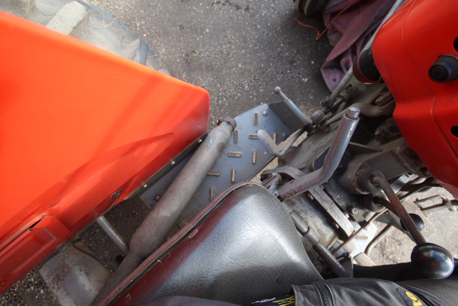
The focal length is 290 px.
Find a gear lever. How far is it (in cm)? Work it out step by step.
Location: (423, 249)
Opposite edges: (370, 169), (444, 277)
Apparent span = √((444 - 370)² + (277 - 169)²) = 131 px
Real span ≈ 19.3 cm
Depth = focal length × real span / apparent span = 290 × 19.3 / 131 = 42.7 cm
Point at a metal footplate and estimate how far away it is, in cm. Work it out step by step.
Location: (229, 160)
Opposite edges: (149, 207), (282, 122)
Apparent span = √((282 - 149)² + (207 - 122)²) = 158 px
Real span ≈ 41.5 cm
Depth = focal length × real span / apparent span = 290 × 41.5 / 158 = 76.2 cm
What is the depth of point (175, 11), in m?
1.003
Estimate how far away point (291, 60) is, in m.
1.022
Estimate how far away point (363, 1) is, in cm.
92.7
